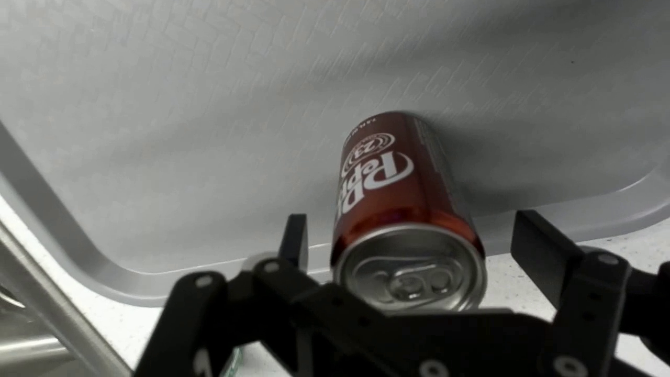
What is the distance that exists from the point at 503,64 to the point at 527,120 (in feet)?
0.12

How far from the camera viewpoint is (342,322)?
0.274ft

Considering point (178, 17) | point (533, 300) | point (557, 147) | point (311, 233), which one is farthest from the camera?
point (533, 300)

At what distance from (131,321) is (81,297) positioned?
0.04 meters

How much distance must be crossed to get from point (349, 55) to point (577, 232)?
168 mm

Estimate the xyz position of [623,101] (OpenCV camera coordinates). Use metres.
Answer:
(0.149, -0.043, 0.200)

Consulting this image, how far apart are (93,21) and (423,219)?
0.19 m

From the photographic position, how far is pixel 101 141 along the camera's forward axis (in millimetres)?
231

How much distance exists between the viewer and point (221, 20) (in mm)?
191

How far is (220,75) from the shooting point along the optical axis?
0.20 metres

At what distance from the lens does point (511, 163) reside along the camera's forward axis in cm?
22.2

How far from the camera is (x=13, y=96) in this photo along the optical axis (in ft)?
0.72

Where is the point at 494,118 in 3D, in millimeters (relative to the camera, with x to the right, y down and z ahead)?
(85, -36, 208)

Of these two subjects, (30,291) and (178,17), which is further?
(30,291)

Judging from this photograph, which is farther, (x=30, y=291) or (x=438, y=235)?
(x=30, y=291)

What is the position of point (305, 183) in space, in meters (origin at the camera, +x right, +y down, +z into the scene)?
(-0.020, -0.001, 0.237)

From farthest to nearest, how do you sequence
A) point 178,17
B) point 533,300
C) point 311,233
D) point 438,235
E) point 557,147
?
point 533,300
point 311,233
point 557,147
point 178,17
point 438,235

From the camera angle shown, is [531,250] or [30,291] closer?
[531,250]

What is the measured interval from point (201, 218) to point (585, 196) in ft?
0.80

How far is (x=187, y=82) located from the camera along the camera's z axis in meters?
0.21

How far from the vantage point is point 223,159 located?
9.16 inches

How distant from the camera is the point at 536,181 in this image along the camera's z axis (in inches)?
8.94

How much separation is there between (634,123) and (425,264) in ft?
0.53
